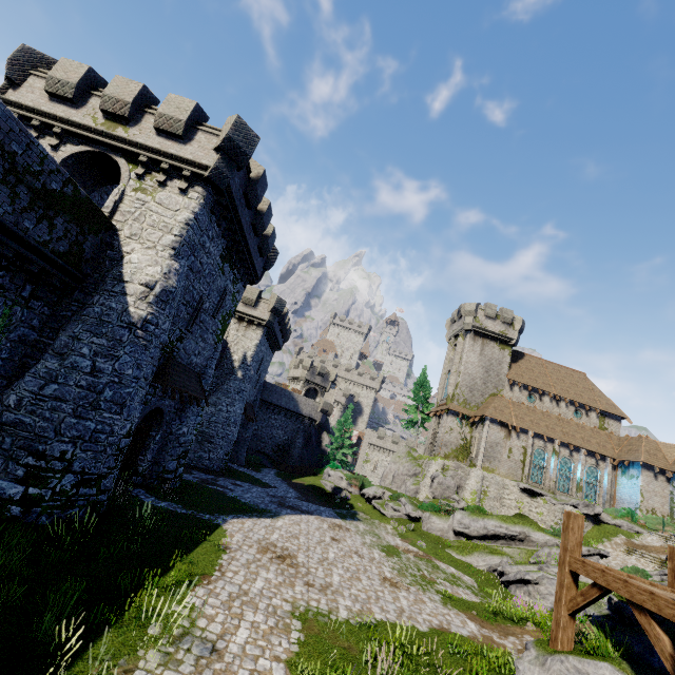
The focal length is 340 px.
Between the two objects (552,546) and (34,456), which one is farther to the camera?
(552,546)

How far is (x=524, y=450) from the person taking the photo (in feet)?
121

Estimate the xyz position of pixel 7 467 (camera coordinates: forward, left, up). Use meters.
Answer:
(10.53, 10.28, -4.06)

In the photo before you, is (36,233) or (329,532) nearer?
(36,233)

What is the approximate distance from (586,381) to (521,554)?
31.6 metres

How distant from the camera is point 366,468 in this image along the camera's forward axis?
6600cm

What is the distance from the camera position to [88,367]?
11586 mm

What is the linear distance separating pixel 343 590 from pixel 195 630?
20.9 ft

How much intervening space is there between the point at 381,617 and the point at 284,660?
497cm

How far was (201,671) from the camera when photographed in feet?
21.5

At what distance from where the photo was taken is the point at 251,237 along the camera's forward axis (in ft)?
66.7

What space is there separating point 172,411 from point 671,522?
151ft

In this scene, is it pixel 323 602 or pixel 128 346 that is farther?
pixel 128 346

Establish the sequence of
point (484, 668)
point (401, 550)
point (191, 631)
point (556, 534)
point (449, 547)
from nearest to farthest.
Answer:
point (191, 631), point (484, 668), point (401, 550), point (449, 547), point (556, 534)

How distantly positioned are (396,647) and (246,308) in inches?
1141

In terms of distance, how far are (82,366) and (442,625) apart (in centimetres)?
1563

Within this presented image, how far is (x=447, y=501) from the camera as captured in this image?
33625 mm

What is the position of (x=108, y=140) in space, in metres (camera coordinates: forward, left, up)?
(14.66, 9.96, 8.54)

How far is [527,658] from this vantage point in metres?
8.26

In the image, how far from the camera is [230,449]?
31031 millimetres

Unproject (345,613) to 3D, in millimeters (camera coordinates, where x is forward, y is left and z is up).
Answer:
(10594, -248, -8657)

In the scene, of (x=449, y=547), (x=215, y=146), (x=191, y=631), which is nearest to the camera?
(x=191, y=631)

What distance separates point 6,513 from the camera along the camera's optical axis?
32.9 ft
